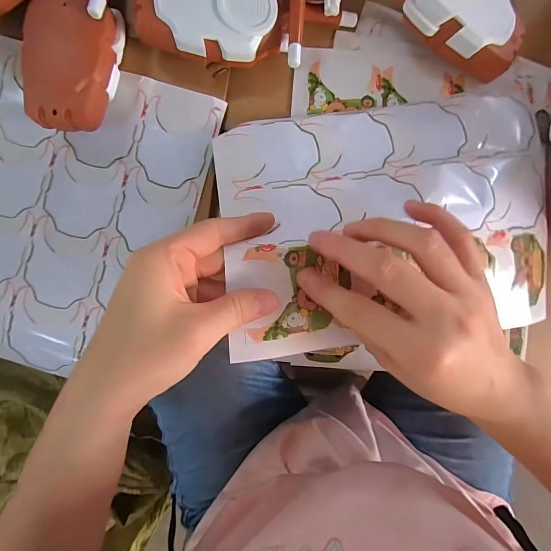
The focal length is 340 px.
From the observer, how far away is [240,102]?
0.275 meters

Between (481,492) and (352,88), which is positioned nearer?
(352,88)

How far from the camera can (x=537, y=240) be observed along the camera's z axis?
10.77 inches

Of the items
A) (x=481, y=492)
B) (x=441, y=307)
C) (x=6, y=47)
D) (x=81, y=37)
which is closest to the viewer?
(x=441, y=307)

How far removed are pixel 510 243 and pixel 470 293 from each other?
4.61 inches

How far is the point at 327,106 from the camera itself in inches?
10.74

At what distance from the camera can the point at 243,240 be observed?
21.0 centimetres

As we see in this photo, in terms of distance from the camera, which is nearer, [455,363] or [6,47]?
[455,363]

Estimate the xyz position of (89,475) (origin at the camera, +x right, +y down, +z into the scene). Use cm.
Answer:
(-10.5, 11.1, 19.4)

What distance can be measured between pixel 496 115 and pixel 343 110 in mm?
126

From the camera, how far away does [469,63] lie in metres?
0.260

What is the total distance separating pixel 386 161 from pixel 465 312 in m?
0.139

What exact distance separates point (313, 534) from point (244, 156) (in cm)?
25.1

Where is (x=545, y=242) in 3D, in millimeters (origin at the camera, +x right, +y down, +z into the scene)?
(220, -29, 280)

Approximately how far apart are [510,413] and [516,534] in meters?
0.247

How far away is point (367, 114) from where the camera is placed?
0.271 metres

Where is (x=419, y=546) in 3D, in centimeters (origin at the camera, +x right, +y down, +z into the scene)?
(7.7, 14.3, 19.0)

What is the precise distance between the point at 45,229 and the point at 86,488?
7.64 inches

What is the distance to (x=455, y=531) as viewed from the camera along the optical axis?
20.3 centimetres

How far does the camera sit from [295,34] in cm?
24.4

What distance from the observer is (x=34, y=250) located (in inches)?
10.72

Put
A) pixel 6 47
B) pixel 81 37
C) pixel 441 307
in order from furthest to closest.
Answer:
pixel 6 47, pixel 81 37, pixel 441 307

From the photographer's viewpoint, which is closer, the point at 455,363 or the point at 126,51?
the point at 455,363
